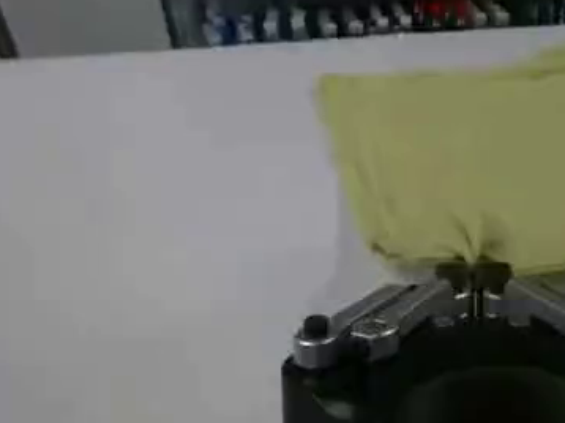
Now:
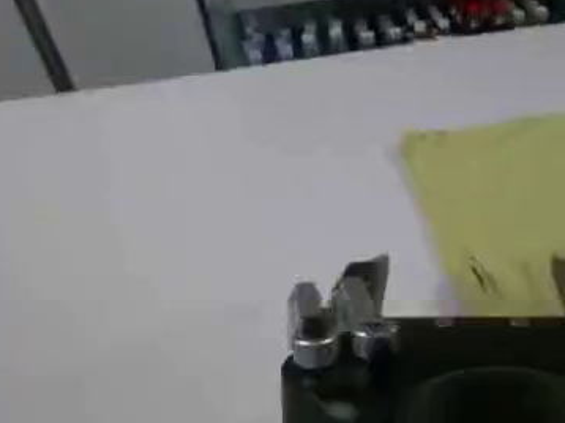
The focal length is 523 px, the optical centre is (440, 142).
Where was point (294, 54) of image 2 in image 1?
[254, 39]
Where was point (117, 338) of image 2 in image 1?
[45, 296]
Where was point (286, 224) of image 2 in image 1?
[224, 199]
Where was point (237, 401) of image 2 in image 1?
[159, 355]
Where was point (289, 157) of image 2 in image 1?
[234, 136]
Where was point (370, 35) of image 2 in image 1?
[332, 27]
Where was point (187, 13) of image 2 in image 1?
out of view
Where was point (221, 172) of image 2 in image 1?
[164, 147]
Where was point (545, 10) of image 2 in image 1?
[506, 15]
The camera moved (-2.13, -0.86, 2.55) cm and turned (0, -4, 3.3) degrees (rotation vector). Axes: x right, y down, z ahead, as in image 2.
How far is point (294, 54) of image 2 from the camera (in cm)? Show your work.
Match in image 1: (254, 39)
Lens distortion: small
With the camera's turn undone = (254, 39) rotated by (0, 4, -3.3) degrees = (289, 51)
Disparity in x = 289 - 294 = -5 px, too small to triangulate
Depth ~ 139.1 cm
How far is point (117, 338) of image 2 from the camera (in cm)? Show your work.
Match in image 1: (45, 296)
Lens distortion: small
With the camera's turn undone = (45, 296) rotated by (0, 4, -3.3) degrees = (108, 309)
Disparity in y = 309 - 338 = -29 px
Pixels from centre = 309 - 142 = 167 px
Depth = (focal length * move down - pixels from centre * move ahead) / disparity = (523 * (-0.86) - 167 * 2.55) / (-29) = (-449.78 - 425.85) / (-29) = -875.63 / (-29) = 30.2 cm
